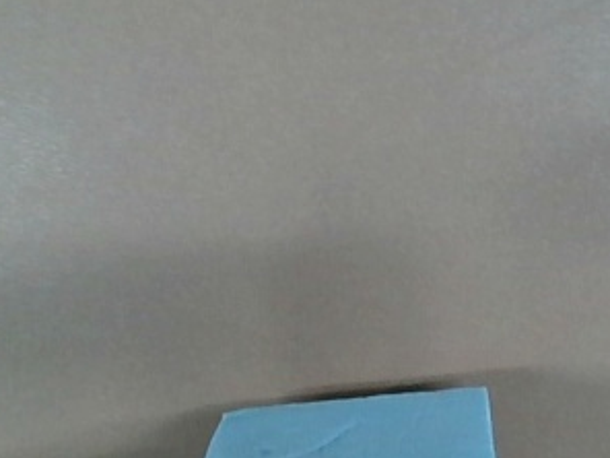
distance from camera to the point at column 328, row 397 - 20 centimeters.
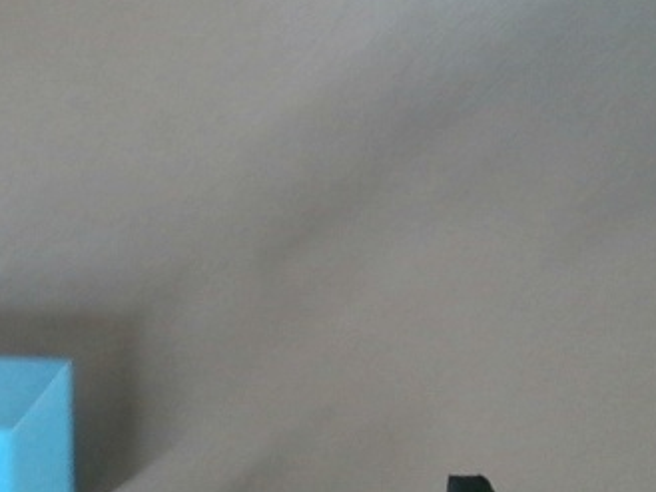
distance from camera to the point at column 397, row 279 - 26 centimeters.
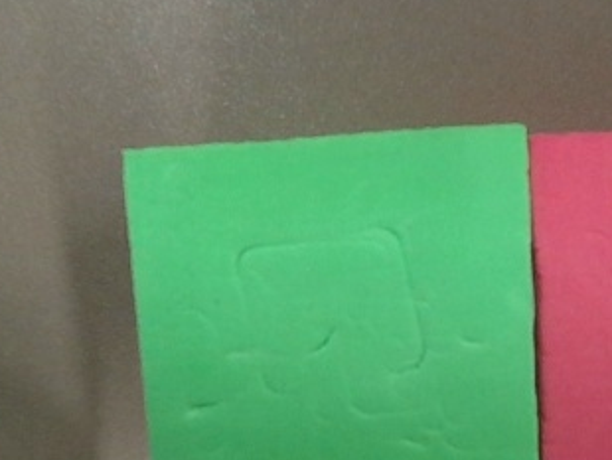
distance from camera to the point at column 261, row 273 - 12 centimeters.
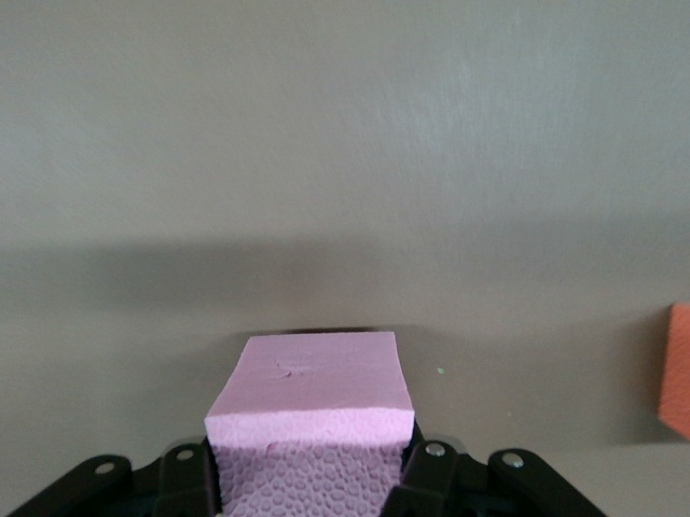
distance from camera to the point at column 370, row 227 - 19 centimeters.
